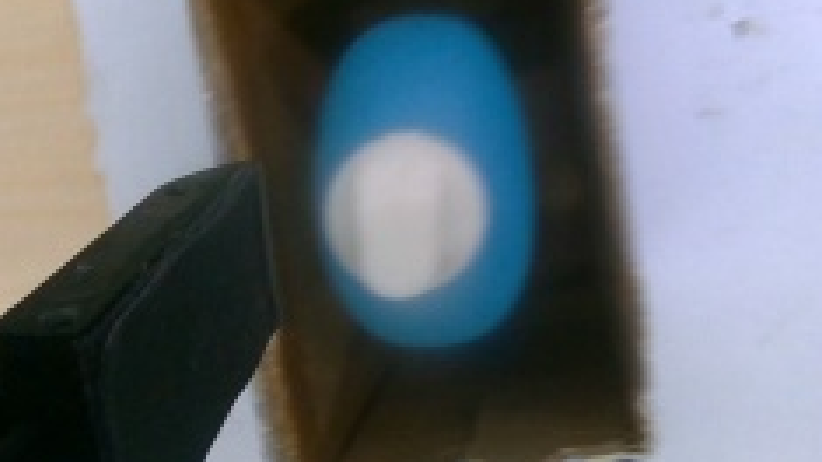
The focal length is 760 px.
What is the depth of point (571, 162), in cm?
33.0
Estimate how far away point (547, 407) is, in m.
0.224
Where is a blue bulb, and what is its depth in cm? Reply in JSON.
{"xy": [424, 201], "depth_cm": 15.8}
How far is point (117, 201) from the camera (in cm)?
35.0
